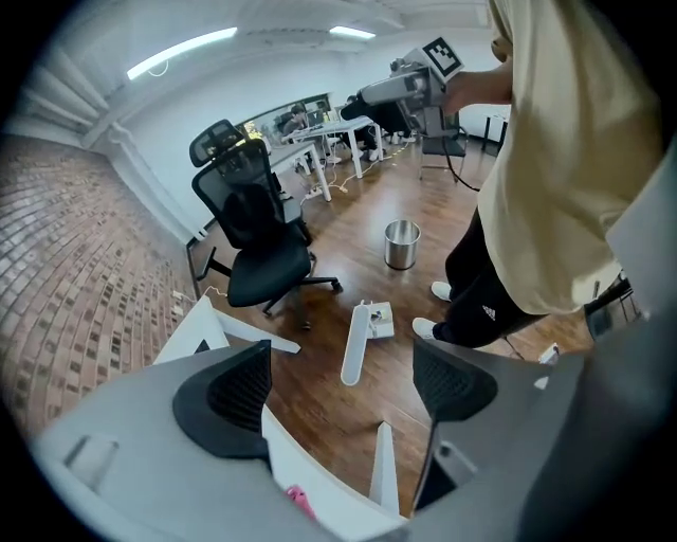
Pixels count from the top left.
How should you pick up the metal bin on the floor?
Grip it by its rim and lift it upright so nothing inside spills.
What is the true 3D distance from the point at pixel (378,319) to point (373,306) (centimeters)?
9.5 cm
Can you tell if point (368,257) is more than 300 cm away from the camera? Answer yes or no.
no
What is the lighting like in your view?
Bright, from ceiling strip lights.
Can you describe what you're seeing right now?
I see an office with a brown wooden floor, a black mesh chair, a metal bin, white desks, and a person in a pale yellow top holding a grey device, with my gripper's jaws in the foreground.
